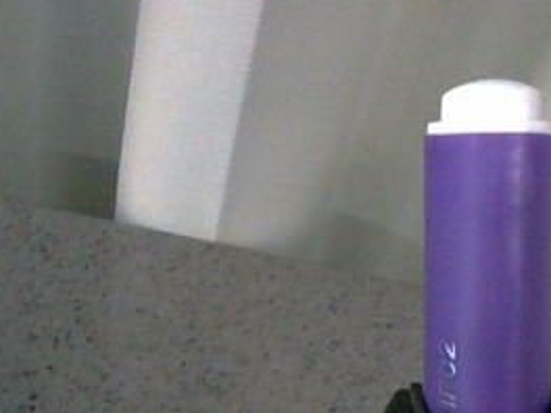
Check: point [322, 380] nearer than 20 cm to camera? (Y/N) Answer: N
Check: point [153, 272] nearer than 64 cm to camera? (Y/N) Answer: Y
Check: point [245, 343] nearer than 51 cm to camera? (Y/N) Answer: Y
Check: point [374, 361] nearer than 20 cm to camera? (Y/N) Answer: N
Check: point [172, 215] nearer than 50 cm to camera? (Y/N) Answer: Y
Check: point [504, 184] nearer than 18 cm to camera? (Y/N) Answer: Y
